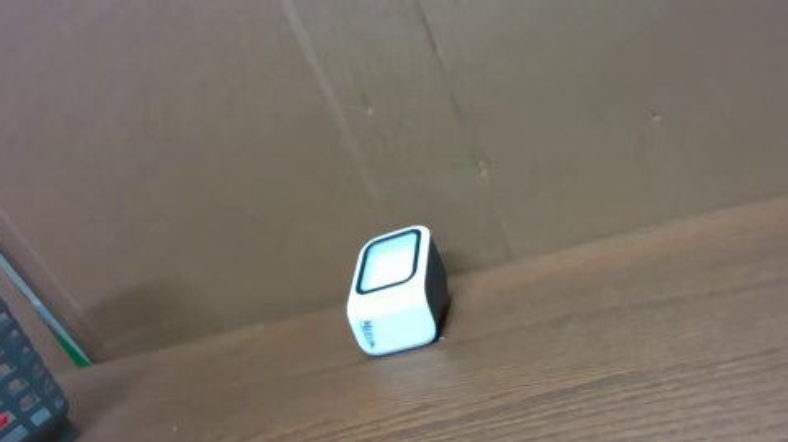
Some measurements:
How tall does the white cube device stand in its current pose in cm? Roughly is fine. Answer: It's 9 cm tall.
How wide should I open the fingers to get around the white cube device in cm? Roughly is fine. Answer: Maybe 11 cm.
